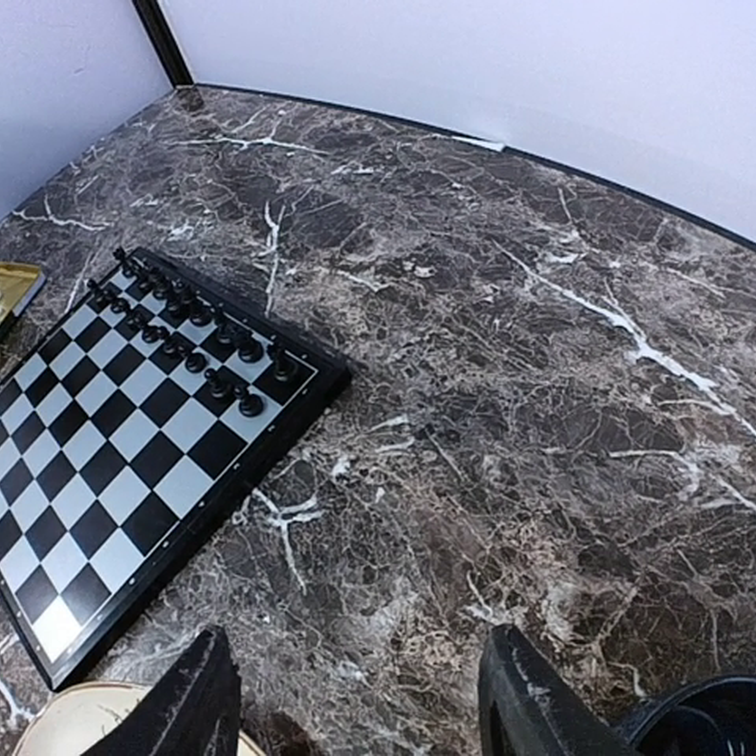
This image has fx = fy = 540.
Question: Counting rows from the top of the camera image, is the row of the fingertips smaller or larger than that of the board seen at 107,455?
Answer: The row number is larger for the fingertips.

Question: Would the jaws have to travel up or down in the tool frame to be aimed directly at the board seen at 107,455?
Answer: For pointing at the board seen at 107,455, the required vertical shift in the end effector's frame is down.

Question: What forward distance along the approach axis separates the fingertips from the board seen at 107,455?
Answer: The along-axis distance from the fingertips to the board seen at 107,455 works out to 227 mm.

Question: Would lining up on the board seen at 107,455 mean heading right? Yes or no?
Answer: no

